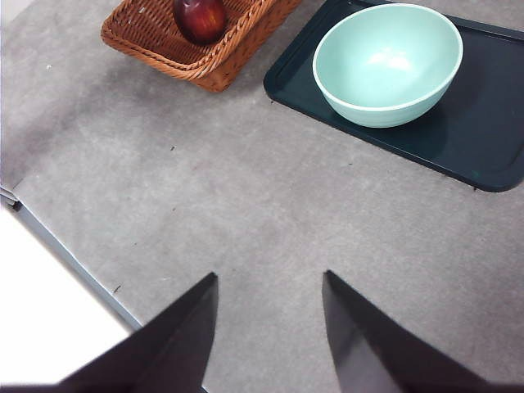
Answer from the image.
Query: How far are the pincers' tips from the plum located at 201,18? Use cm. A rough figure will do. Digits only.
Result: 39
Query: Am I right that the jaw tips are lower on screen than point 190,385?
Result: no
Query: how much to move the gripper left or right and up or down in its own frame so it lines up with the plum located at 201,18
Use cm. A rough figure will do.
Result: 8 left and 11 up
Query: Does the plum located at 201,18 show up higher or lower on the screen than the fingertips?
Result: higher
